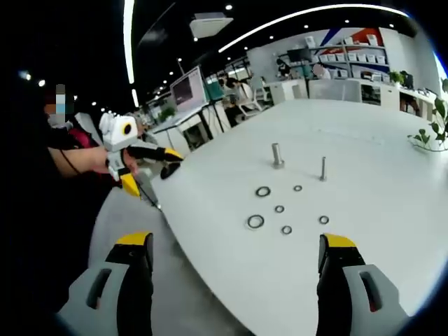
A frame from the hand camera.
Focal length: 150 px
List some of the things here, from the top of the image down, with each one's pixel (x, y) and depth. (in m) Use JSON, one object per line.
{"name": "computer monitor", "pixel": [296, 55], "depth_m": 2.419}
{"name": "computer monitor", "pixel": [188, 92], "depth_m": 0.833}
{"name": "silver metal bolt", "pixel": [278, 162], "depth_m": 0.369}
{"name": "metal ring", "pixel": [262, 191], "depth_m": 0.326}
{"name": "metal ring", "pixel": [324, 220], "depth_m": 0.210}
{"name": "metal ring", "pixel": [286, 229], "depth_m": 0.227}

